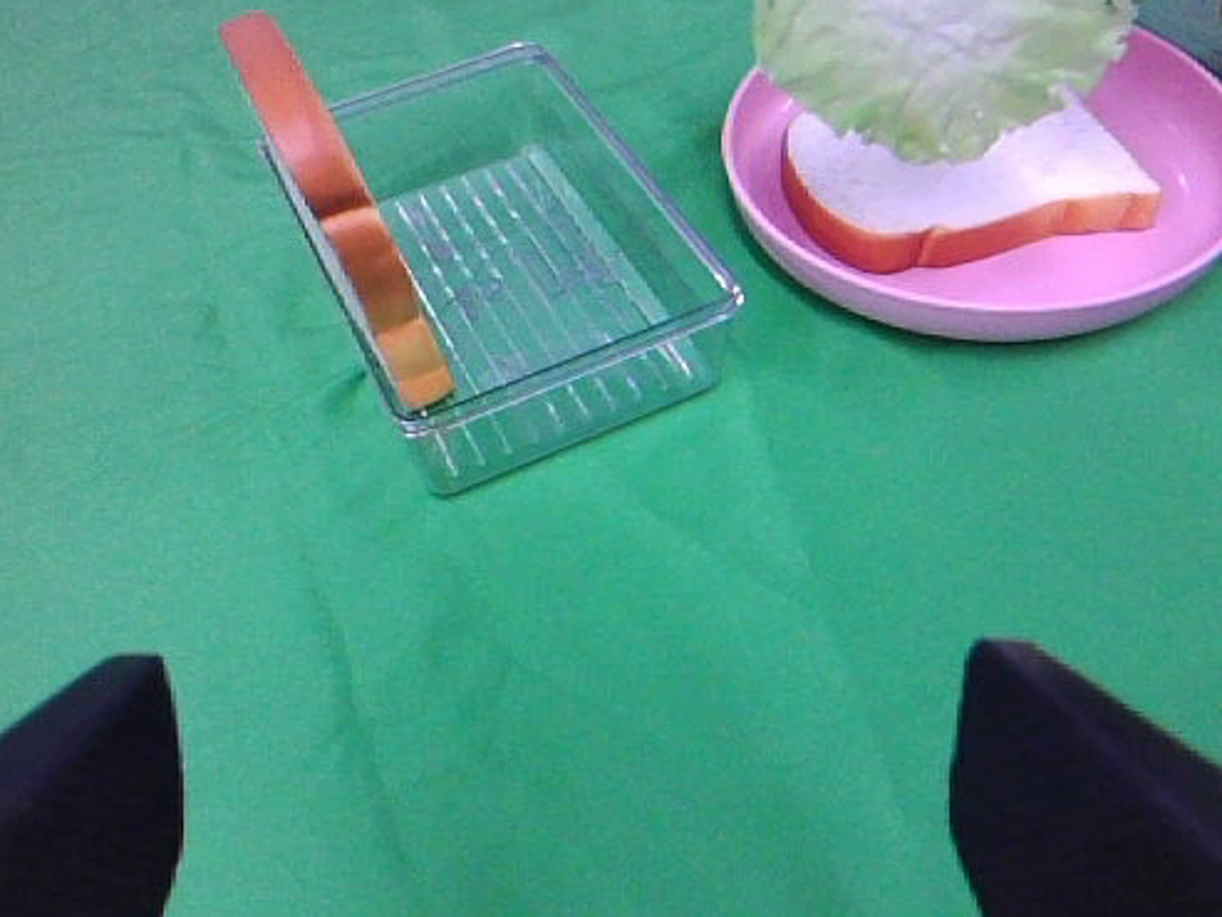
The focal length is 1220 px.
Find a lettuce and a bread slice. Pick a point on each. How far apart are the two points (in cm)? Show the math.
Lettuce: at (928, 21), depth ≈ 41.4 cm
Bread slice: at (883, 211), depth ≈ 49.1 cm
Difference across the image ≈ 5.2 cm
Depth difference = 49.1 - 41.4 = 7.7 cm
Total distance = √(difference across the image² + depth difference²) = √(5.2² + 7.7²) = 9.3 cm
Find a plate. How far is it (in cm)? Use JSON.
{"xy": [1059, 286], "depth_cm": 48.5}
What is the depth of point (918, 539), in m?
0.42
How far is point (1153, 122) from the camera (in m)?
0.53
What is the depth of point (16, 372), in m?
0.51
